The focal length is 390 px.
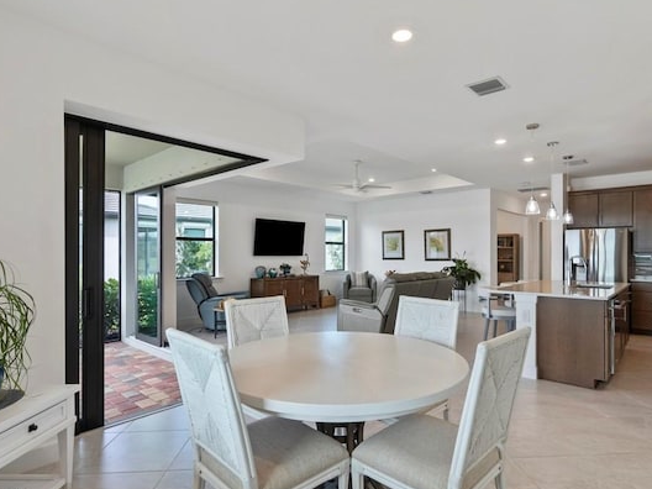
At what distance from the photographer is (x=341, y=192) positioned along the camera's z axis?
8557mm

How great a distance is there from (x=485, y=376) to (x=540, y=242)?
34.5 ft

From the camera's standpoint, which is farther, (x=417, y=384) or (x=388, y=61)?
(x=388, y=61)

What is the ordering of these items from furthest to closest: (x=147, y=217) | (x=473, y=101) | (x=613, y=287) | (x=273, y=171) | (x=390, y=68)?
(x=273, y=171), (x=147, y=217), (x=613, y=287), (x=473, y=101), (x=390, y=68)

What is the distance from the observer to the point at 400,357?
1.99 metres

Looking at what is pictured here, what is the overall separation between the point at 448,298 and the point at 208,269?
171 inches

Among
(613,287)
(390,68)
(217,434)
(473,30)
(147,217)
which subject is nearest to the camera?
(217,434)

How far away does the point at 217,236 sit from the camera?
7.41 m

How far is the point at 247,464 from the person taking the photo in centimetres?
136

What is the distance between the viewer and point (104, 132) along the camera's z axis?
9.57 ft

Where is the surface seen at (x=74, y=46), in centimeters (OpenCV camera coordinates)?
(-151, -120, 241)

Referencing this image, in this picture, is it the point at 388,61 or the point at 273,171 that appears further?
the point at 273,171

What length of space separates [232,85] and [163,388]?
2797 millimetres

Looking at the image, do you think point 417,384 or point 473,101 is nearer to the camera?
point 417,384

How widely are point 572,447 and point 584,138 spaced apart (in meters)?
3.32

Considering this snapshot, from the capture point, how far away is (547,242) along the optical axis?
34.4 feet

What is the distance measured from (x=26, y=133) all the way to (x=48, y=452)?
6.17 feet

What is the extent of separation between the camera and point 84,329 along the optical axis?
2.78 metres

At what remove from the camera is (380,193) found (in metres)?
8.84

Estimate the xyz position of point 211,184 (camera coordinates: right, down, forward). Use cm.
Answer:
(-210, -110, 725)

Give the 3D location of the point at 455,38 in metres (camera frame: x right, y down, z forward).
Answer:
(0.78, -1.23, 2.31)

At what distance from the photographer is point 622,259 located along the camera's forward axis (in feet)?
18.3

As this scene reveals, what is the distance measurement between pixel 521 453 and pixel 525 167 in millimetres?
4502
